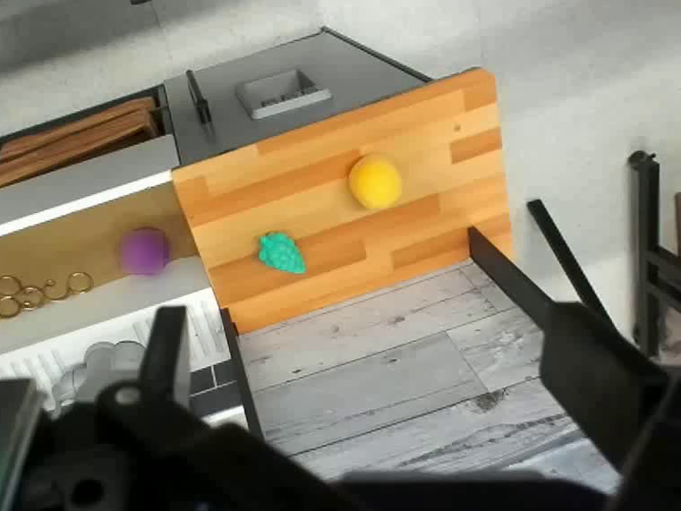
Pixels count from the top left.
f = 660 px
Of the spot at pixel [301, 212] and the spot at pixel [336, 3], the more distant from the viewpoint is the spot at pixel [336, 3].
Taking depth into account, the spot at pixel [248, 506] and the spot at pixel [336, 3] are 1.29 m apart.
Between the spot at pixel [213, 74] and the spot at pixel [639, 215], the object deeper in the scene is the spot at pixel [639, 215].
